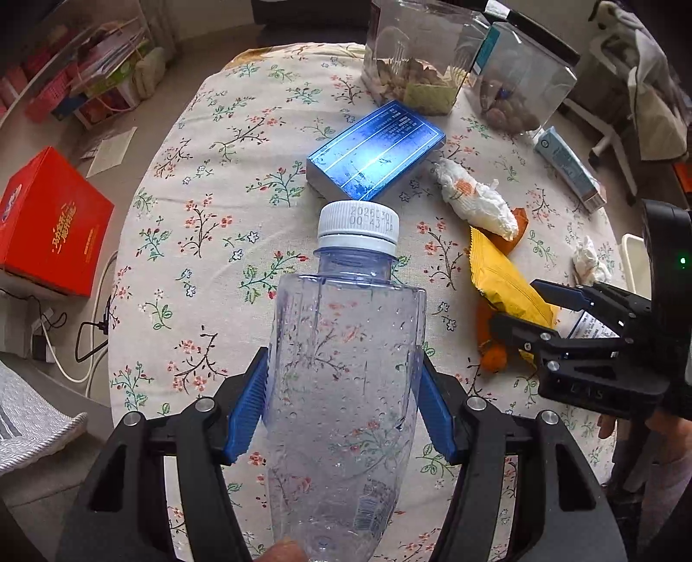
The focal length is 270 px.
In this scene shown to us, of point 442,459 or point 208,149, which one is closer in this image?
point 442,459

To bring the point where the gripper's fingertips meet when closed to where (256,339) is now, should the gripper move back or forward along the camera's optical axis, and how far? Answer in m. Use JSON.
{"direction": "forward", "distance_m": 0.048}

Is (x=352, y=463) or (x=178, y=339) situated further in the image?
(x=178, y=339)

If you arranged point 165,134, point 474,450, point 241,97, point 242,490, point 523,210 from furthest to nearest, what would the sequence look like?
point 165,134 > point 241,97 > point 523,210 > point 242,490 > point 474,450

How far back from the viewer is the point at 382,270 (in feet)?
0.31

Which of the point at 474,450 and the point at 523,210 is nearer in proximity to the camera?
the point at 474,450

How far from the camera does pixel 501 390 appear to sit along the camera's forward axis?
175 mm

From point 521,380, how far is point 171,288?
0.30 metres

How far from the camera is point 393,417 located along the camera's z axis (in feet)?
0.27

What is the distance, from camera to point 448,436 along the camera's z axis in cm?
6.4

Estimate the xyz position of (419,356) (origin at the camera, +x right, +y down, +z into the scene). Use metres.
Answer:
(0.028, 0.025, 0.090)

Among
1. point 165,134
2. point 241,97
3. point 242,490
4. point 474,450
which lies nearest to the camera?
point 474,450

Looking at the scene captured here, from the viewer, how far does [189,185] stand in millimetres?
209

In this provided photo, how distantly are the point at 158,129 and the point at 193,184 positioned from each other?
66.4 centimetres

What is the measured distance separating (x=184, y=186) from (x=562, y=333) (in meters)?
0.39

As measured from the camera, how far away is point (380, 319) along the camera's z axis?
8.2cm

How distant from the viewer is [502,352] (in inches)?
6.49

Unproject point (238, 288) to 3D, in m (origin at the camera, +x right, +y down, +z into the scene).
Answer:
(-0.076, 0.002, 0.187)

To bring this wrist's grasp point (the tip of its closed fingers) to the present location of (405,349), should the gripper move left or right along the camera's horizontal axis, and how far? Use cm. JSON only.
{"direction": "right", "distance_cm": 2.2}

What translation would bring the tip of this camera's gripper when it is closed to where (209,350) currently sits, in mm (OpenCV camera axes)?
(-96, 12, 44)

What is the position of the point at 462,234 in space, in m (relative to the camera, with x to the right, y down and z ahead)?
(0.103, -0.043, 0.206)

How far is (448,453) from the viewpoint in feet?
0.20

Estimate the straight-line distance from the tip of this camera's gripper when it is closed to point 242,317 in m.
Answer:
0.09

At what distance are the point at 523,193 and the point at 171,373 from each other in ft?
1.21

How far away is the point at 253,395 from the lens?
86 mm

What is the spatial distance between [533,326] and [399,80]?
242 millimetres

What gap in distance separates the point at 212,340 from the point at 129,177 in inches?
26.95
